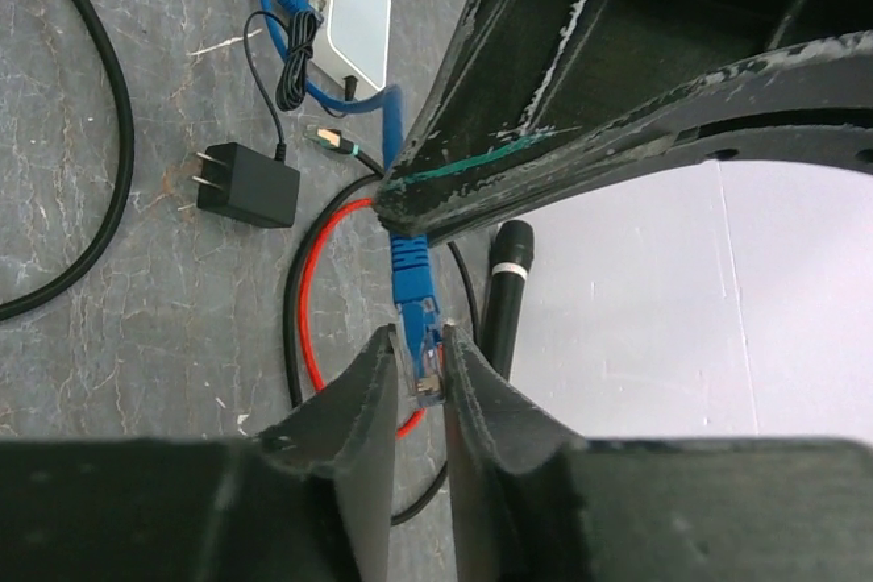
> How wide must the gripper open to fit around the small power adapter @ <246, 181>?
Maybe 3.8 centimetres.
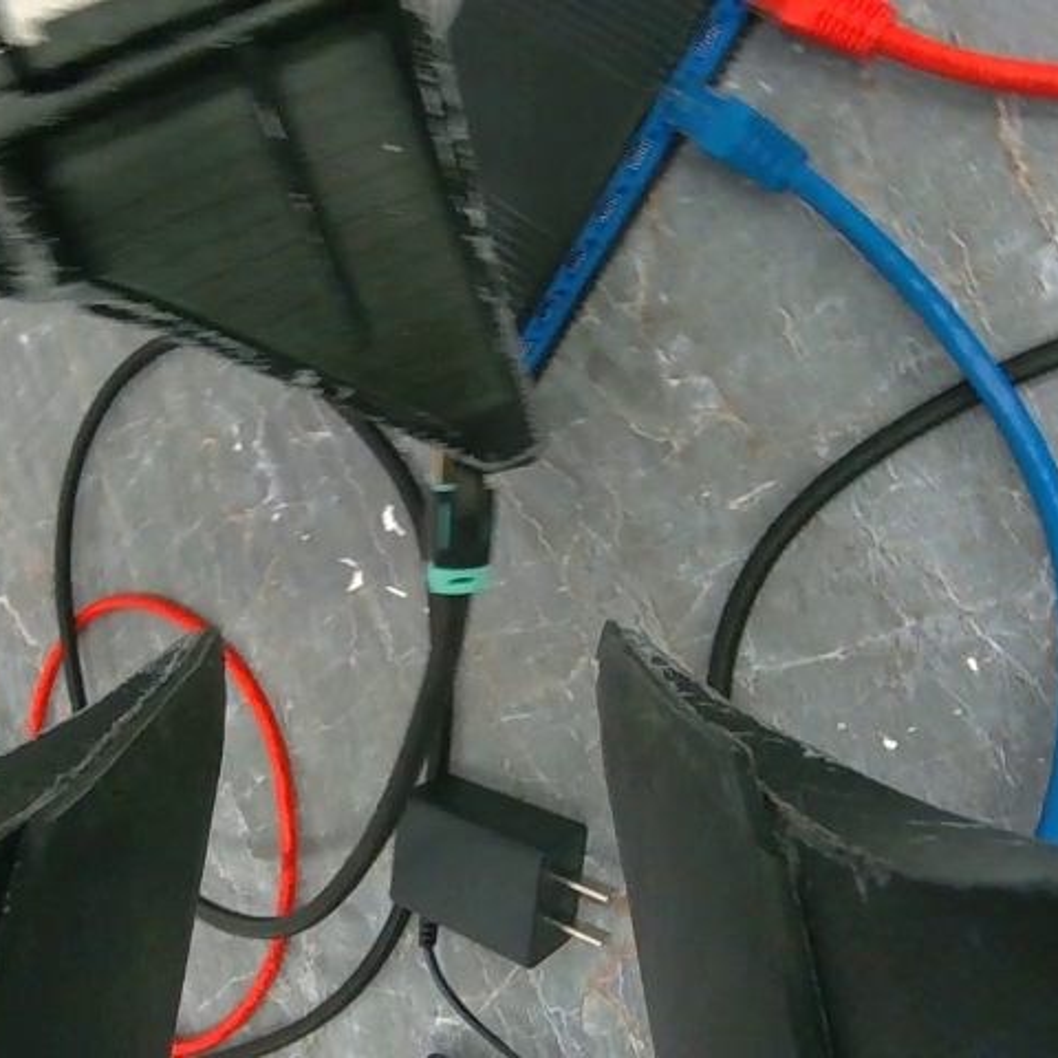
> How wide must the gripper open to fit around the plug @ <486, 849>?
Maybe 5.5 centimetres.
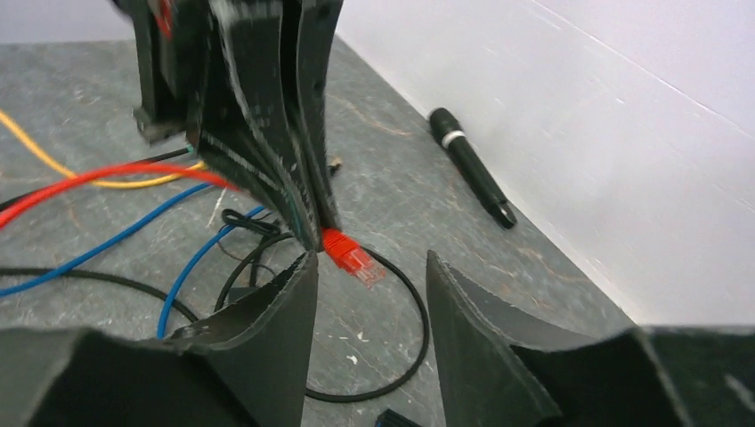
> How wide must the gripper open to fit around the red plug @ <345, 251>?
Maybe 1.4 centimetres.
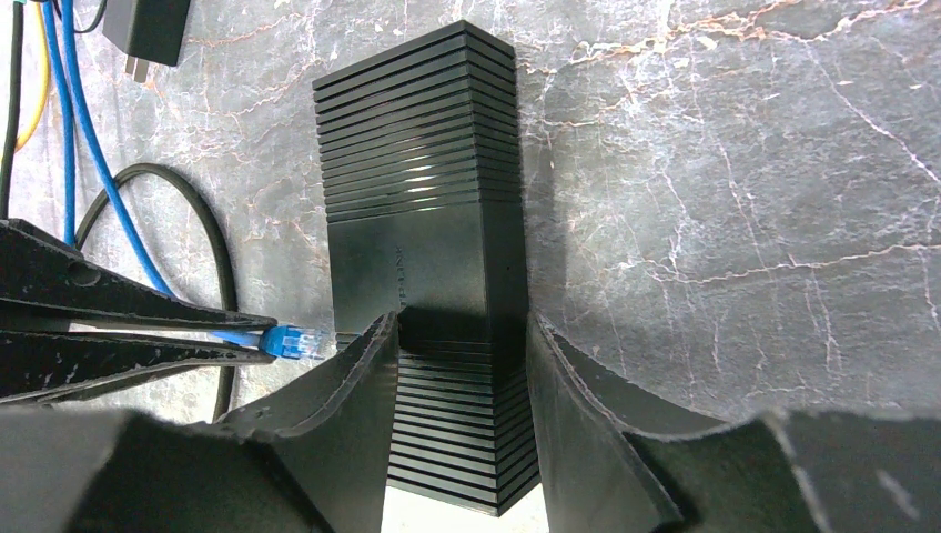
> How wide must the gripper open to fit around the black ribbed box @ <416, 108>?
Maybe 6.7 centimetres.
